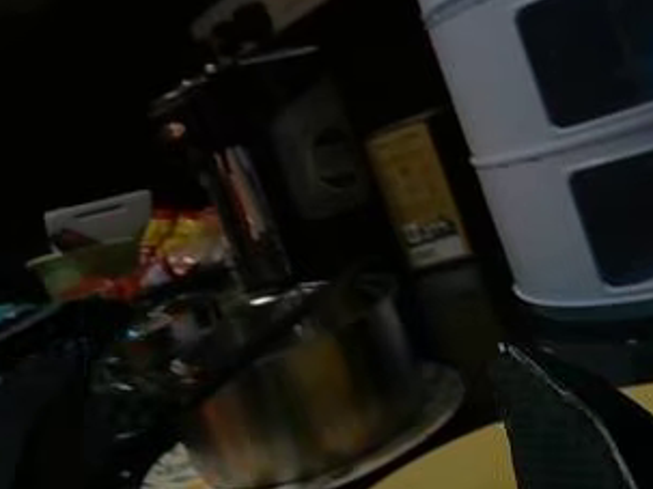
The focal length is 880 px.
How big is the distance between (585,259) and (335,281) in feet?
0.494

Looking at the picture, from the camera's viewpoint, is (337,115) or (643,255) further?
(337,115)

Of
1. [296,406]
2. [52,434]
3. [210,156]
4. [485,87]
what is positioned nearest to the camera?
[52,434]

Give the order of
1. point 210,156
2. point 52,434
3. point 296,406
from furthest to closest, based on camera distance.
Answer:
point 210,156
point 296,406
point 52,434

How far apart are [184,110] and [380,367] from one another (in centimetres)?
42.1

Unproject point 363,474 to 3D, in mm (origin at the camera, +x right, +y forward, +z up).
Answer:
(17, 434, -113)

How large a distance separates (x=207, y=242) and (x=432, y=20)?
1.950 ft

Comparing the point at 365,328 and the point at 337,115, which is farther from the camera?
the point at 337,115

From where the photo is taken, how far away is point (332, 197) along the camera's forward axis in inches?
34.12

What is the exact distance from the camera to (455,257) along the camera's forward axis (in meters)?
0.877

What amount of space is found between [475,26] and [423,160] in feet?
1.059

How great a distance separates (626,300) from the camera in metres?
0.540

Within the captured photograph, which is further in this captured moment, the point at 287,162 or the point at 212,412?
the point at 287,162

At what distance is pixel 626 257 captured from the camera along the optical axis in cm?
55.9

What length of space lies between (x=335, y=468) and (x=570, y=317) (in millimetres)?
201

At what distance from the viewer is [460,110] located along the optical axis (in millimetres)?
612

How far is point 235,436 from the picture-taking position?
0.461m

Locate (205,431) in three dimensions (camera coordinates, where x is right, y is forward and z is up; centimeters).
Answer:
(-6.6, 47.2, -10.2)

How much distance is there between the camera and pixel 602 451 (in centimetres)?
8.5

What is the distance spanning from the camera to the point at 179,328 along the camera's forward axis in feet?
2.055

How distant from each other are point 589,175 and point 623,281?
0.219ft

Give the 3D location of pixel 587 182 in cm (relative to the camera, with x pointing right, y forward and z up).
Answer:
(15.4, 54.5, 3.8)

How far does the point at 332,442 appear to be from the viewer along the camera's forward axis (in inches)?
18.03
